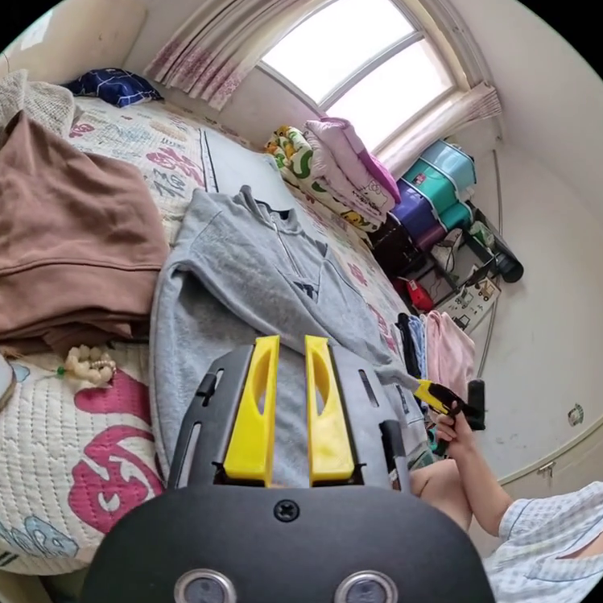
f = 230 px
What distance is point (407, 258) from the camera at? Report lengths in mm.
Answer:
2516 mm
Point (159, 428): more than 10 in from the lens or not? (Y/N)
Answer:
N
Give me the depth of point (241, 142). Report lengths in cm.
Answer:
152.7 cm
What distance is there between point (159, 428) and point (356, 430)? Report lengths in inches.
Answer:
7.6 in
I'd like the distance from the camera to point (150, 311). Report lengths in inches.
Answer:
9.3 in
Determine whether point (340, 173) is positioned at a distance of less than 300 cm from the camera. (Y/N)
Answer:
Y
